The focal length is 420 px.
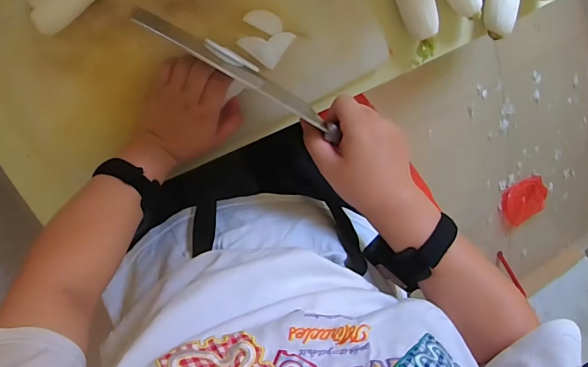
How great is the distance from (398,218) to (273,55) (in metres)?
0.226

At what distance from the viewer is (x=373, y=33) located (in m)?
0.476

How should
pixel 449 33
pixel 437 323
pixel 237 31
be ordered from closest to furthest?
pixel 437 323 → pixel 237 31 → pixel 449 33

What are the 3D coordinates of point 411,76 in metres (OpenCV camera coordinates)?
(0.413, -0.346, 1.351)

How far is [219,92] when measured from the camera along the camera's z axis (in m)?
0.414

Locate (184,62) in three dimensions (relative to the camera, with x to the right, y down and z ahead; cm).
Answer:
(-11.0, -12.4, 40.3)

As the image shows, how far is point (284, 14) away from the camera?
0.441 metres

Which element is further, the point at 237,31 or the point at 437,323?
the point at 237,31

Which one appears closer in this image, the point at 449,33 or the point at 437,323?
the point at 437,323

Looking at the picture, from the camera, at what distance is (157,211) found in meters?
0.504

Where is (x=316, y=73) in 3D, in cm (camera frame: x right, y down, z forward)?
(2.9, -12.8, 48.1)

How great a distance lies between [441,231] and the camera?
381 mm

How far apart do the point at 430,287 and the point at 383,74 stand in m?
0.265

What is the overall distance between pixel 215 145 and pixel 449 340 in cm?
31.6

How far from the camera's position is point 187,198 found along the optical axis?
0.499m

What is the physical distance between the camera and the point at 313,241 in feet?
1.365

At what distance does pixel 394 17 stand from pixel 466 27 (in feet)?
0.406

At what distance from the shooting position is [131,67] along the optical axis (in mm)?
424

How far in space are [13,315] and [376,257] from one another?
0.352 meters

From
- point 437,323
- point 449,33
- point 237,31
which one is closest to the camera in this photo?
point 437,323

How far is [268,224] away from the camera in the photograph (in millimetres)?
433

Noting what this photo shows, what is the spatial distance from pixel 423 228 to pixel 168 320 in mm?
241
